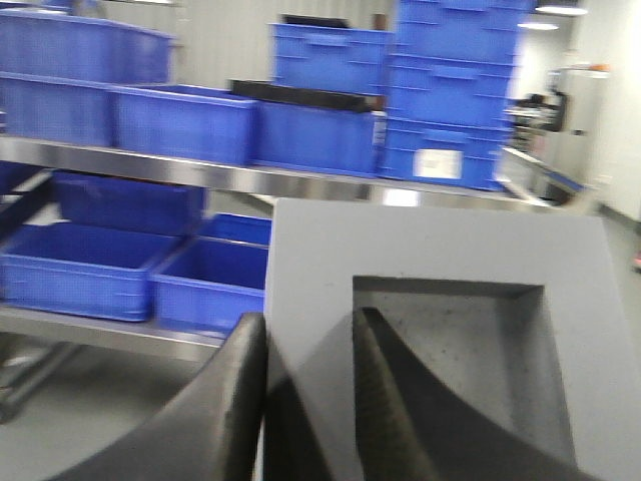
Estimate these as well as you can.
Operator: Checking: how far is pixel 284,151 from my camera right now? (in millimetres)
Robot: About 1342 millimetres
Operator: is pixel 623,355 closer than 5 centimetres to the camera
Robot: No
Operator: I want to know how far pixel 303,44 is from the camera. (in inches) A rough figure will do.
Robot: About 51 inches
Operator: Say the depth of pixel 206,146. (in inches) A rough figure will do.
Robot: About 50 inches
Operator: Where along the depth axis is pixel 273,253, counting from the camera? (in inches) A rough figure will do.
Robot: About 5 inches
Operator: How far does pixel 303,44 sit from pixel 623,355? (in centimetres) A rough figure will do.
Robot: About 126 centimetres
